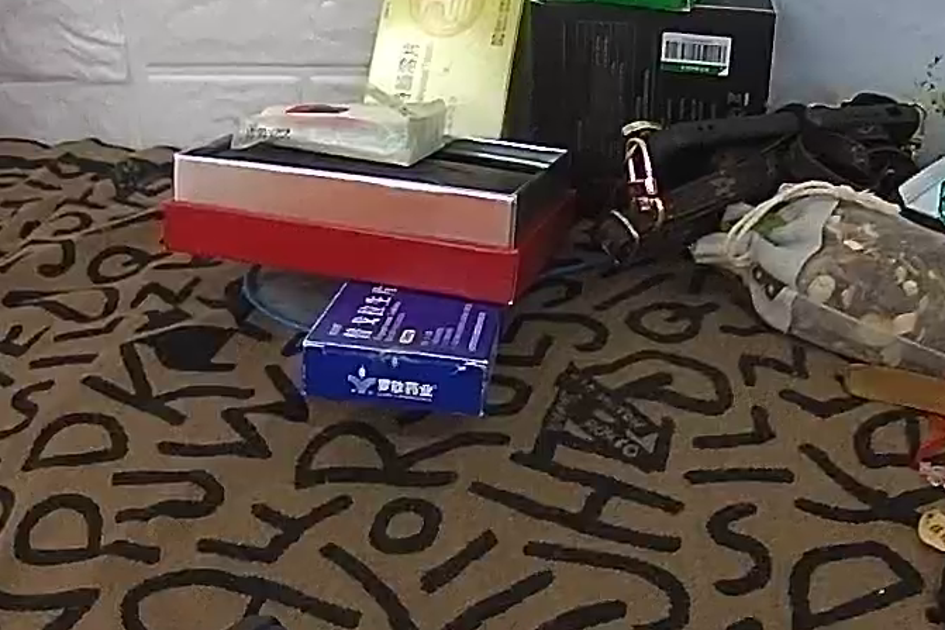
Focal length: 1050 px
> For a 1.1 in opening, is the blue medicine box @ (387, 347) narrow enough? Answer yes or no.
no
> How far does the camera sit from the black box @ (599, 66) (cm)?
about 42.3 cm
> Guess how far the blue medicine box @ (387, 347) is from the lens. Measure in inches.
about 12.1 in
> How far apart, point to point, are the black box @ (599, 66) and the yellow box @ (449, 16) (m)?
about 0.078 m
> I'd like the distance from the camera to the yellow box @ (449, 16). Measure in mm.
about 445 mm
